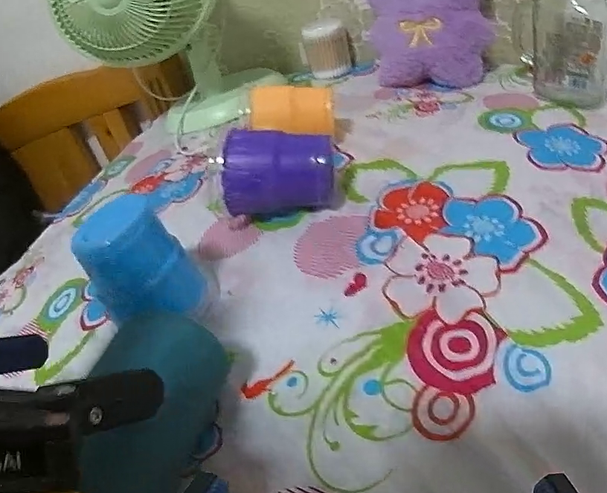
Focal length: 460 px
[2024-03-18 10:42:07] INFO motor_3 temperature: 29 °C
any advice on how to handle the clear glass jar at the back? grip it gently but securely and set it down softly, since glass can slip or break.
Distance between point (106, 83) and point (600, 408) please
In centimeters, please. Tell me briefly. 82.3 cm or so.
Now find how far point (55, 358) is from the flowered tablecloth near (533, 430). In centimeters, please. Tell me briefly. 31.5 cm
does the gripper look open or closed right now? it looks open, with its jaws spread well apart.
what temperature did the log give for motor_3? 29 °c
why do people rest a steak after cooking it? resting lets the juices settle back into the meat so fewer run out when you cut it.
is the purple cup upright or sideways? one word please sideways
